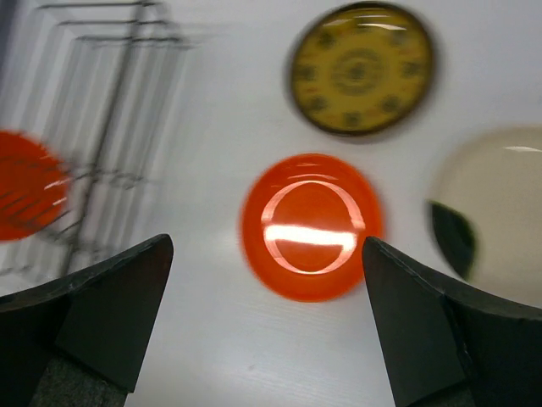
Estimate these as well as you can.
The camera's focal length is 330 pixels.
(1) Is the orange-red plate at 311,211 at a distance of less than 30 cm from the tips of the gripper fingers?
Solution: Yep
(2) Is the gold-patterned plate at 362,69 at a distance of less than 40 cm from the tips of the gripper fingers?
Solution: Yep
